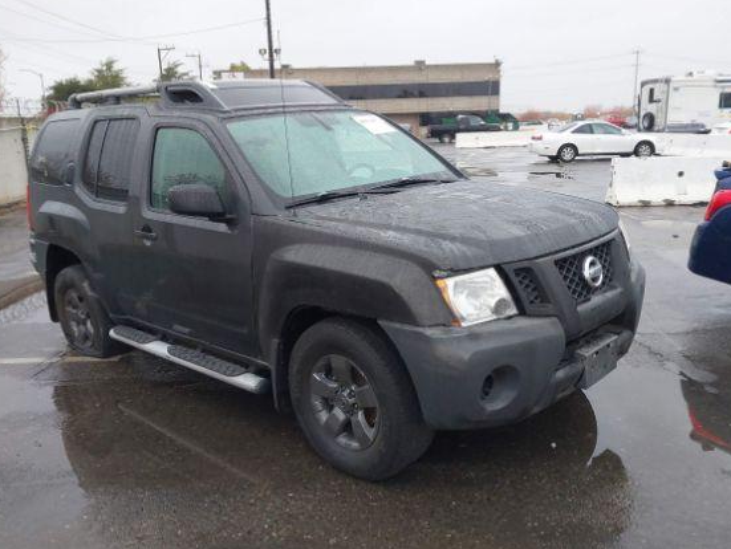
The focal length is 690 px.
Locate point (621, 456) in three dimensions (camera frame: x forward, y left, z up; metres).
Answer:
(3.69, -1.37, -0.98)

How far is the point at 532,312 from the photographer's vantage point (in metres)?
3.18

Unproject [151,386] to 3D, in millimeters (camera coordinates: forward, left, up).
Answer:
(5018, 1552, -815)

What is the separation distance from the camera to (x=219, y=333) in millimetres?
4104

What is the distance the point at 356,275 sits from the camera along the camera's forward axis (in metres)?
3.21

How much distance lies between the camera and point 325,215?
359 centimetres

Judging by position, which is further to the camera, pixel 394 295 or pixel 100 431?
pixel 100 431

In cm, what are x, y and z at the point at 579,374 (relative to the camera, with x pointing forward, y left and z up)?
(333, -103, -48)

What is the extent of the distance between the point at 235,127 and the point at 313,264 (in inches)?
45.9

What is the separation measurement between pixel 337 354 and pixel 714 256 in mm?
3804

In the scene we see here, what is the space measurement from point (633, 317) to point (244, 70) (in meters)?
71.6

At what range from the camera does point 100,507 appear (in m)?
3.44

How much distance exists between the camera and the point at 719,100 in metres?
34.2

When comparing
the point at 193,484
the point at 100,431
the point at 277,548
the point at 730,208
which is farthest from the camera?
the point at 730,208

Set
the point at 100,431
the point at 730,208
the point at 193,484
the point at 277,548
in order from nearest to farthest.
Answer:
the point at 277,548, the point at 193,484, the point at 100,431, the point at 730,208

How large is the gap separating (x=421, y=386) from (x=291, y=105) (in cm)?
230

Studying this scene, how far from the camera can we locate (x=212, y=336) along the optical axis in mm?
4159

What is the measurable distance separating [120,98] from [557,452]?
403 cm

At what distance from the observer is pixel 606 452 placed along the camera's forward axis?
3.74m

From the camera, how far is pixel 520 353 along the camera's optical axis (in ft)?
10.0

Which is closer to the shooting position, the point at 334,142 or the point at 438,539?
the point at 438,539

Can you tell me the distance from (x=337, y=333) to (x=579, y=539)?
1430 millimetres
